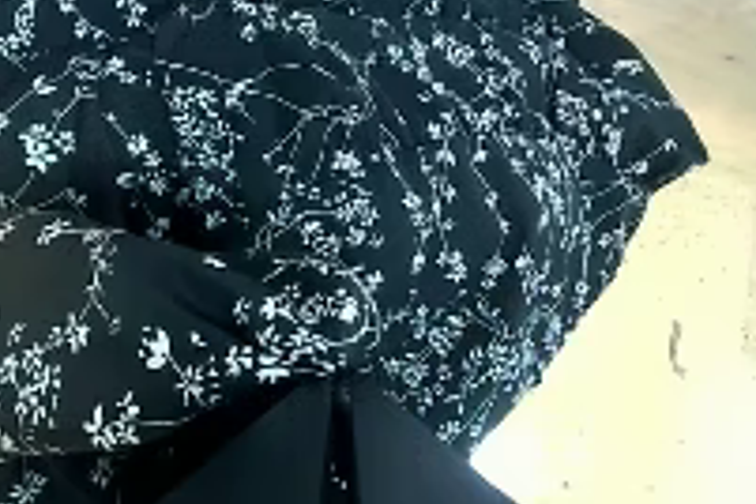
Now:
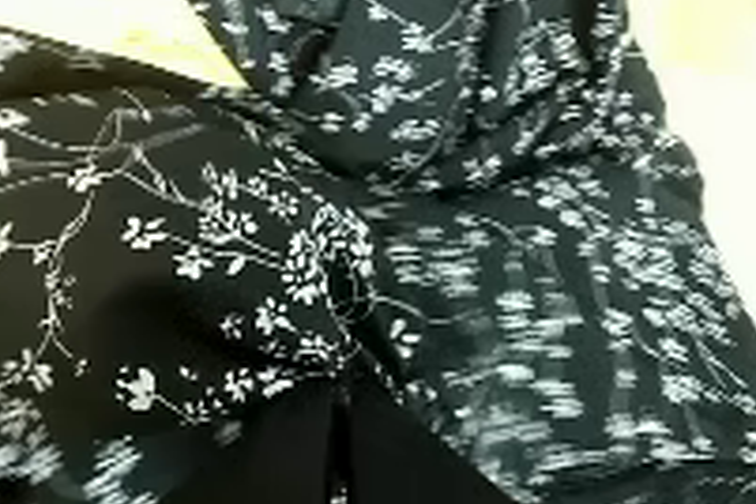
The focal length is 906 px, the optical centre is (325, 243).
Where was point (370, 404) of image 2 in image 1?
on the gripper
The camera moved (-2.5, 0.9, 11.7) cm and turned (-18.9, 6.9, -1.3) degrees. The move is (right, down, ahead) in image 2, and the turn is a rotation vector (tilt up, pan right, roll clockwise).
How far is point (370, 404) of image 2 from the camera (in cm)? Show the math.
Same point in image 1: it moves with the camera, so can't triangulate
Depth by eye ≈ 14.5 cm
